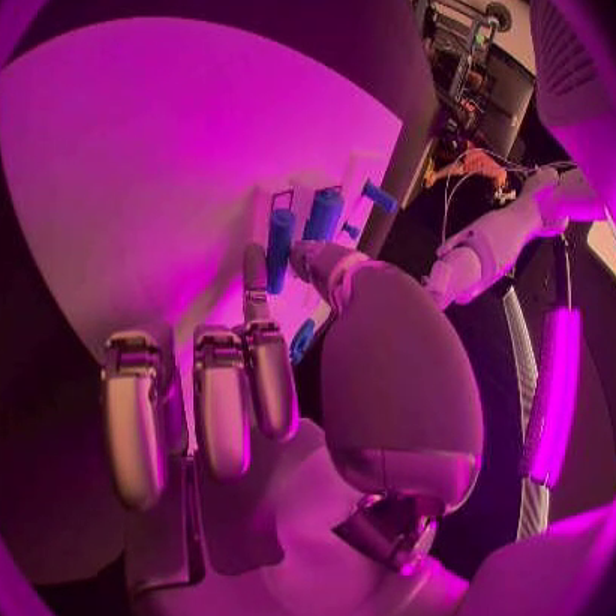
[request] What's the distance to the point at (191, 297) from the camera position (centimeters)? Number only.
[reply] 10.9
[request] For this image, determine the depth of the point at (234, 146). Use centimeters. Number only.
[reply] 8.3
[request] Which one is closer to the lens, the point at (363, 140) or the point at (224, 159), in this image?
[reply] point at (224, 159)
